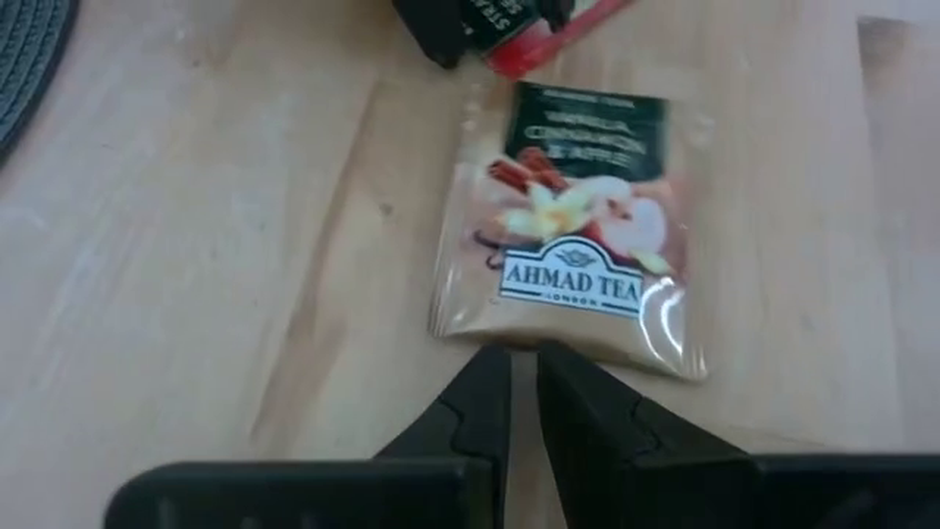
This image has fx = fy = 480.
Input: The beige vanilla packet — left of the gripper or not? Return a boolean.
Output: False
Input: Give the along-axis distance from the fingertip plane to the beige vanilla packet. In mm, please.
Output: 17 mm.
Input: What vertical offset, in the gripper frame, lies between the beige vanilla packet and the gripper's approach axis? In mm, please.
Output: Up 20 mm.
